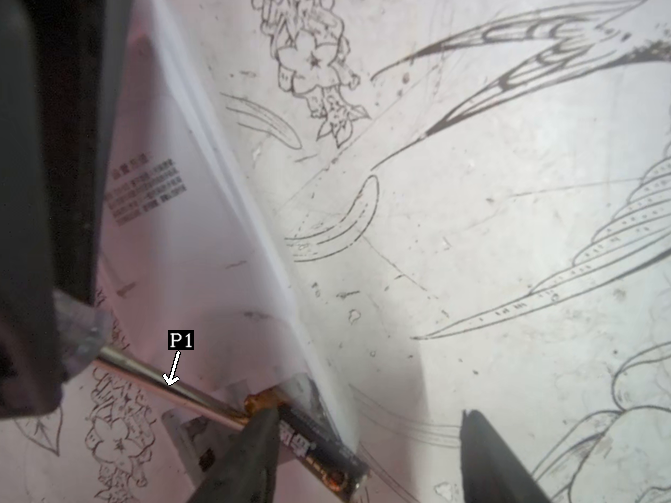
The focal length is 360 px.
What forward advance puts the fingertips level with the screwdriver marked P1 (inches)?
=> About 0.3 inches.
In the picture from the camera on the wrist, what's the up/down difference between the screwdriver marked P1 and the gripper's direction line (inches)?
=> The screwdriver marked P1 is 0.4 inches up.
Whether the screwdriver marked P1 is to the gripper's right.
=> No.
